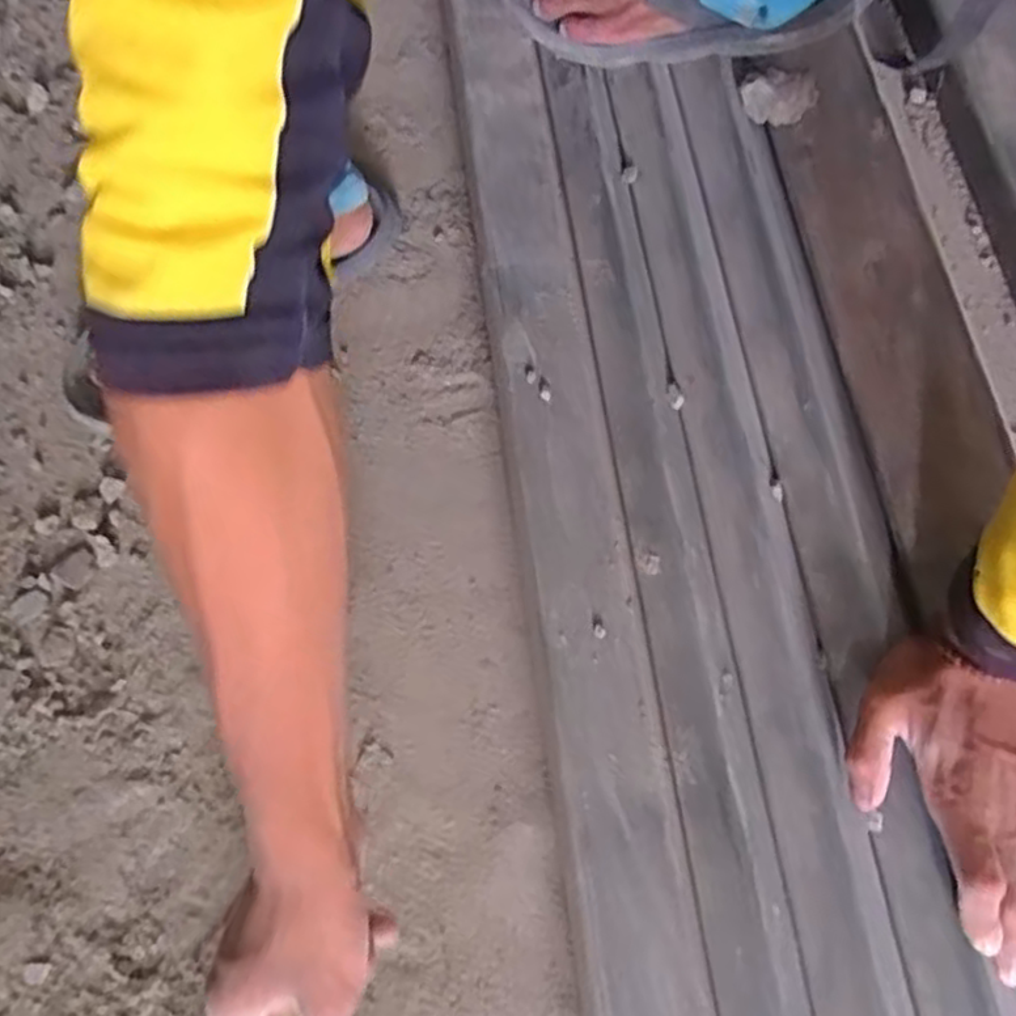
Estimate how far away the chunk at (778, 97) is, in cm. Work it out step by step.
Edge pixels: (738, 95), (819, 95)
Real span ≈ 5.9 cm
Span in the image = 819 − 738 = 81 px
Focal length ≈ 840 px
Distance = focal length × real span ÷ span in the image = 840 × 5.9 ÷ 81 = 61.2 cm
